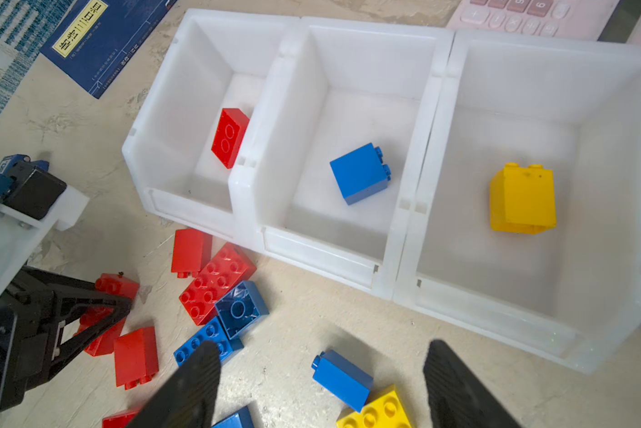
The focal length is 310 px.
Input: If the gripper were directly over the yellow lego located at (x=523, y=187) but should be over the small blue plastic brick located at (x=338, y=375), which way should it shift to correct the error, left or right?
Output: left
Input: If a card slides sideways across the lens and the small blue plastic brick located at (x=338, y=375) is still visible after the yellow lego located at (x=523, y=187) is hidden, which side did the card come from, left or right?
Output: right
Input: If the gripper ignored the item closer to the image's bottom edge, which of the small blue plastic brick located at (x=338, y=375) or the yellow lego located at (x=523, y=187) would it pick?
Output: the yellow lego
